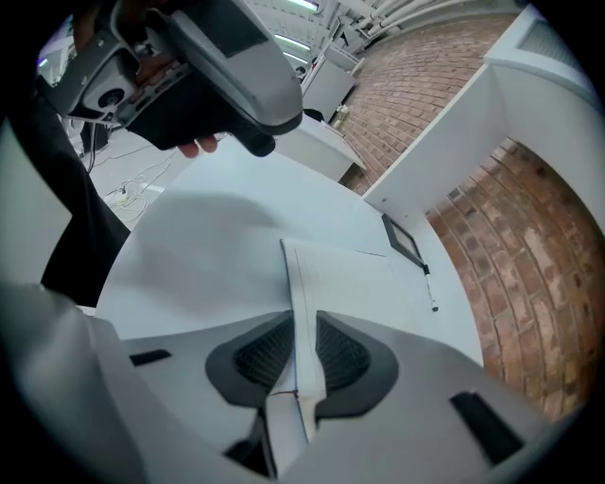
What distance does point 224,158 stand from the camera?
19.7cm

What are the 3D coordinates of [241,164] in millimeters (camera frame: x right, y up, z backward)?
(-105, 131, -207)

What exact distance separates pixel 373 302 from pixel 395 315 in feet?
0.174

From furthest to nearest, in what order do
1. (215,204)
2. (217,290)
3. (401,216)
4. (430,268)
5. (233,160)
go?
(401,216) → (430,268) → (233,160) → (215,204) → (217,290)

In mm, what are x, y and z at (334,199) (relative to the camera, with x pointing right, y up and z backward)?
(60, 89, -284)

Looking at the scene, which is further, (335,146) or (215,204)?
(335,146)

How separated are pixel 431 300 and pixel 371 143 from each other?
1063 millimetres

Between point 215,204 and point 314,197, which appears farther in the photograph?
point 314,197

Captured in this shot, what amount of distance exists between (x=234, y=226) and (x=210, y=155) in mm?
151

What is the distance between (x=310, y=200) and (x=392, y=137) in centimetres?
90.5

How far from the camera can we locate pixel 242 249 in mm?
135

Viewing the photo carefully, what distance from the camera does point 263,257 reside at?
0.462 feet

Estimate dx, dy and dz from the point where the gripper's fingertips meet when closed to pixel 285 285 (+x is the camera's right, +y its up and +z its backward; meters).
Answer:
(-0.012, 0.011, -0.029)

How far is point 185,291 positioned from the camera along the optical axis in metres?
0.091

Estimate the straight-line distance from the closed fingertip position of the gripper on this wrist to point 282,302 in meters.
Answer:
0.023

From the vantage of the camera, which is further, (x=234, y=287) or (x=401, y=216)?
(x=401, y=216)

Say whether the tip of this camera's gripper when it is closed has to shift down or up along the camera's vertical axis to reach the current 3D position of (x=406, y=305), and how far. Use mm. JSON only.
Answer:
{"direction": "down", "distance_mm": 59}

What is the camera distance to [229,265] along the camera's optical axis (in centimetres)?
12.0

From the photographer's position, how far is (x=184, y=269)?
0.322 ft

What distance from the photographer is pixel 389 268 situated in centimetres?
24.6

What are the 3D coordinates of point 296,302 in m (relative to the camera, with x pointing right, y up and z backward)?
(-0.008, -0.055, -0.126)

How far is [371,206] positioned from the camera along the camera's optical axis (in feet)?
1.247

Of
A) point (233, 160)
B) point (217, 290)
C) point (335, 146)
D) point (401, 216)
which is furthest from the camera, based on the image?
point (335, 146)

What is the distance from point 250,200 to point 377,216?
1.085ft

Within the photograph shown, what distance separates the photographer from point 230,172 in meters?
0.185

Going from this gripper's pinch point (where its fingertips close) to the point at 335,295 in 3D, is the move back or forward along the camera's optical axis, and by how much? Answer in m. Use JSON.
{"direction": "forward", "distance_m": 0.045}

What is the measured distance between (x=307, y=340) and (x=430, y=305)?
13.37 inches
